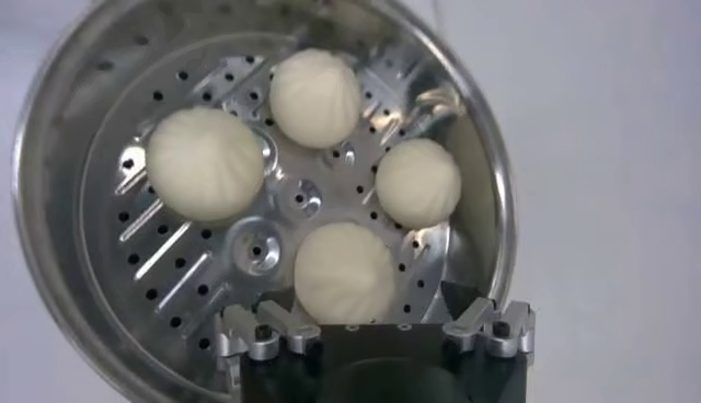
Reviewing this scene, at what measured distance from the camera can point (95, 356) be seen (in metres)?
0.155

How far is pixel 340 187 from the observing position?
0.297m

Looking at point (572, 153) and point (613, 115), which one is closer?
point (572, 153)

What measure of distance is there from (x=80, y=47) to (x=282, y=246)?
0.540ft

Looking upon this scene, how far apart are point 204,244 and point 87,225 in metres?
0.068

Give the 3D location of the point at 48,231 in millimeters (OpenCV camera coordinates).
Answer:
(-141, 11, 166)

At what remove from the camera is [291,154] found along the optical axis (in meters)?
0.288

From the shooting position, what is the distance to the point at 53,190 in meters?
0.185

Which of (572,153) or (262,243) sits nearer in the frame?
(262,243)

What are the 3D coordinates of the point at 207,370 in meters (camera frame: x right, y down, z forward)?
(-0.093, 0.103, 0.228)

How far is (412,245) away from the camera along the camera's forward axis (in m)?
0.311

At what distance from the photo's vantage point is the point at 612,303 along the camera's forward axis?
16.65 inches

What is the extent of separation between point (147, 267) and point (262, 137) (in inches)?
4.86

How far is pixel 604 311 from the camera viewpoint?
1.367 ft

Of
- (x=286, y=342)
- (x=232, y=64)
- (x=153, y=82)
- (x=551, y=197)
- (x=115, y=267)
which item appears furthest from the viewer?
(x=551, y=197)

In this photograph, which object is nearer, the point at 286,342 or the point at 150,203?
the point at 286,342

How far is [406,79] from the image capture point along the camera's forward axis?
309 millimetres

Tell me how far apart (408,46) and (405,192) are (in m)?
0.118

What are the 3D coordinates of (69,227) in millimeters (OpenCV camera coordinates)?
(-161, 11, 203)

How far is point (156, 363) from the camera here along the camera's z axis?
211 mm

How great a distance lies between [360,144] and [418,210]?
3.08 inches

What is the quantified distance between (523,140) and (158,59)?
0.392 meters

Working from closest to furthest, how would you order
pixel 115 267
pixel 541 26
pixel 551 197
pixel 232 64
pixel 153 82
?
pixel 115 267 → pixel 153 82 → pixel 232 64 → pixel 551 197 → pixel 541 26
